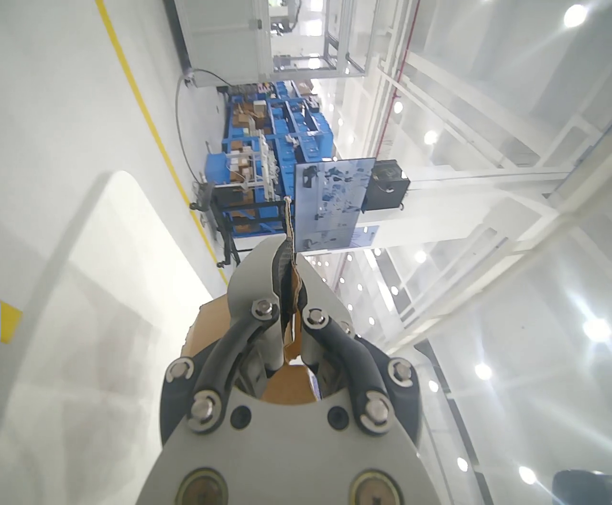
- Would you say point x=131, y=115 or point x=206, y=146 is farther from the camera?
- Point x=206, y=146, it's more distant.
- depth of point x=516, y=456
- 3.26 meters from the camera.
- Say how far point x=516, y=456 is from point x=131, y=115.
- ~6.52 meters
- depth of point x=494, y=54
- It's 3.26 meters away.
